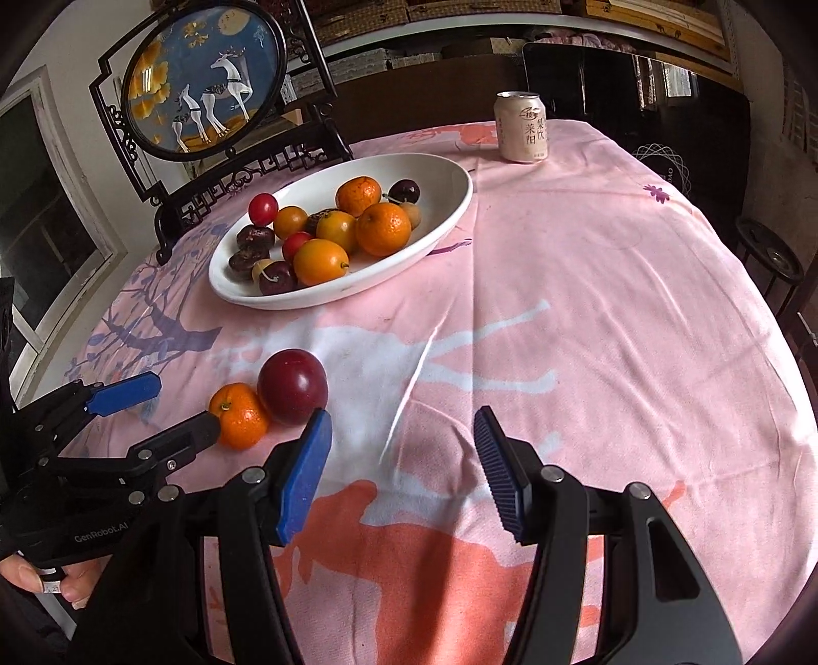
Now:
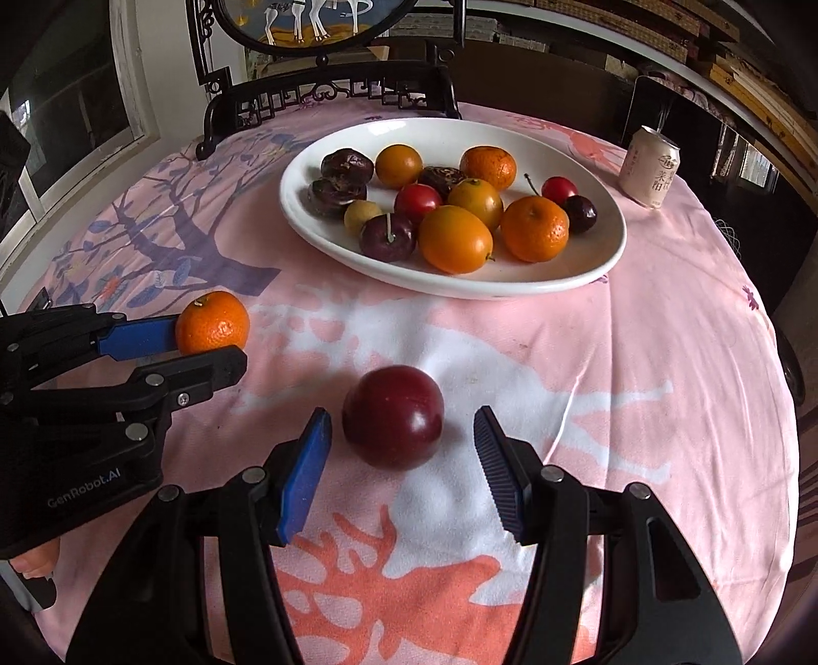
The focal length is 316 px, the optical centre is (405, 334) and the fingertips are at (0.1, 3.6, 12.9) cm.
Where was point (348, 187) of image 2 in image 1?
[252, 254]
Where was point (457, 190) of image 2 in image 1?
[318, 226]
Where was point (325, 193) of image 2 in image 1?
[237, 263]
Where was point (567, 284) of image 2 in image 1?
[399, 259]
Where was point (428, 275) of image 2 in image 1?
[302, 292]
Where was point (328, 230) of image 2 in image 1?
[246, 288]
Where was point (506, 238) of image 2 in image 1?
[362, 245]
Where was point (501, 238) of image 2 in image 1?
[360, 246]
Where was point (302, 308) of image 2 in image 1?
[237, 347]
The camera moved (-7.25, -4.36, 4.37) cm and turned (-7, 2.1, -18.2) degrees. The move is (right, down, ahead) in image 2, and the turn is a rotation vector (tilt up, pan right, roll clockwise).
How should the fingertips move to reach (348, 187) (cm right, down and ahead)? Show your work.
In image 1: (252, 254)
Lens distortion: too large to triangulate
Depth by eye ~ 19.2 cm
Right of the camera ~ -3.7 cm
Down from the camera ~ -9.8 cm
From the fingertips = (right, down, depth) - fingertips = (-3.7, -9.8, 19.2) - (0.1, 3.6, 12.9) = (-3.8, -13.4, 6.3) cm
Between the fingers? no
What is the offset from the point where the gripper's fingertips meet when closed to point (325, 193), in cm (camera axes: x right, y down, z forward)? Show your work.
In image 1: (237, 263)
Lens distortion: too large to triangulate
Depth by eye ~ 18.4 cm
Right of the camera ~ -5.1 cm
Down from the camera ~ -9.1 cm
From the fingertips = (right, down, depth) - fingertips = (-5.1, -9.1, 18.4) - (0.1, 3.6, 12.9) = (-5.2, -12.7, 5.5) cm
Between the fingers? no
